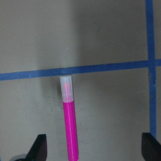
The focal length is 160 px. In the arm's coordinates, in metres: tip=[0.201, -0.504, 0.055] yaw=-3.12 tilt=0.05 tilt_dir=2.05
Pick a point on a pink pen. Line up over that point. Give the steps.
Pink pen: pixel (70, 131)
Where the gripper would land: (88, 112)
Error right in the picture ≈ -0.028 m
Error up in the picture ≈ -0.025 m
Picture right, in the arm's axes = (cos(yaw), sin(yaw)) = (cos(-3.12), sin(-3.12)) = (-1.000, -0.022)
Picture up, in the arm's axes = (-sin(yaw), cos(yaw)) = (0.022, -1.000)
Move = error right × picture right + error up × picture up = -0.028 × (-1.000, -0.022) + (-0.025) × (0.022, -1.000) = (0.027, 0.026) m
Target = tip + move = (0.201, -0.504) + (0.027, 0.026) = (0.228, -0.478) m
Distance to move = √(0.027² + 0.026²) = 0.037 m
Lined up before moving (within 0.02 m)? 0.037 ≥ 0.02, so no
